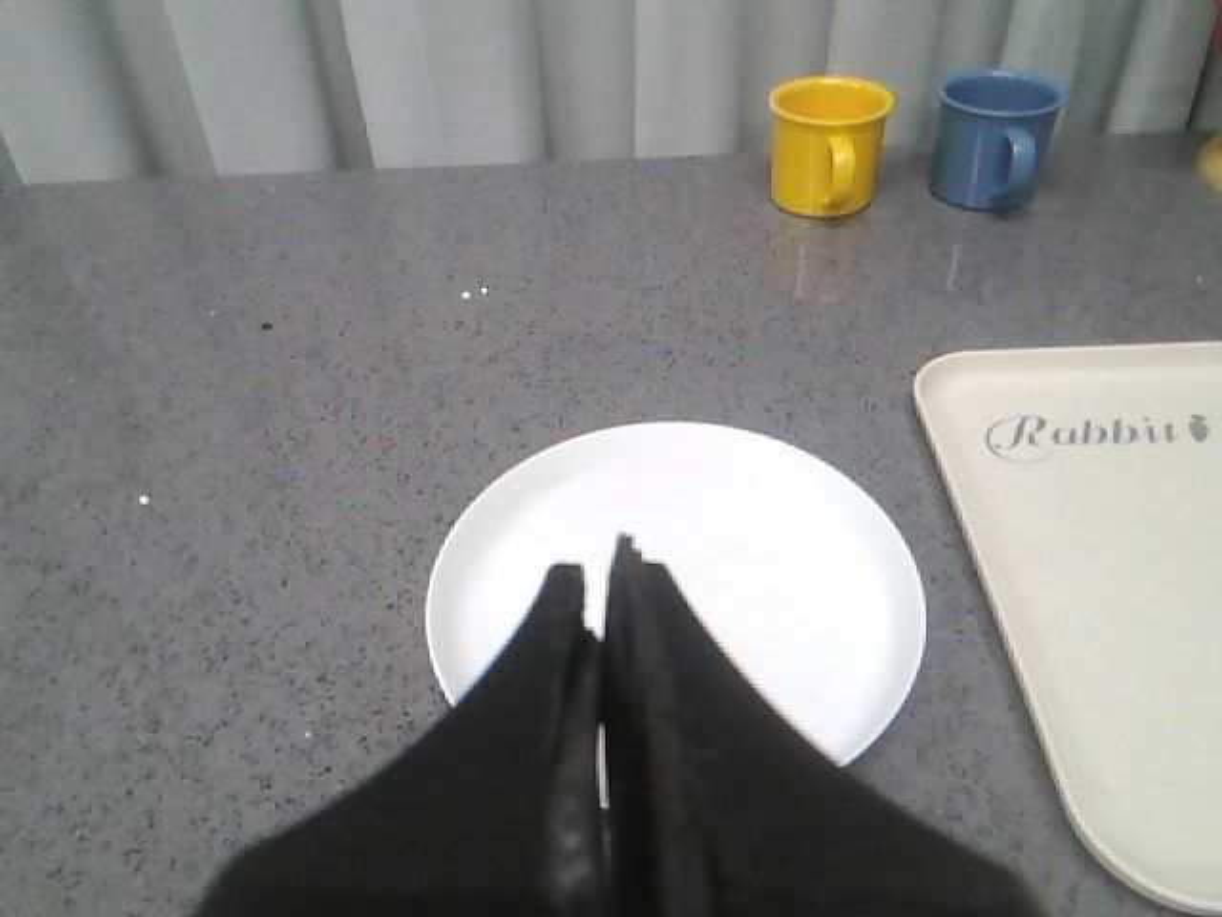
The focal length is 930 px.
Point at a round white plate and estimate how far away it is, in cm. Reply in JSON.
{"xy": [791, 564], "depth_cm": 38.1}
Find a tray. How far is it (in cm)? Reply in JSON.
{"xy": [1079, 453], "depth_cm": 41.5}
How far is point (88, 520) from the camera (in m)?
0.427
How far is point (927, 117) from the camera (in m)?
0.678
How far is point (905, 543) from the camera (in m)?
0.389
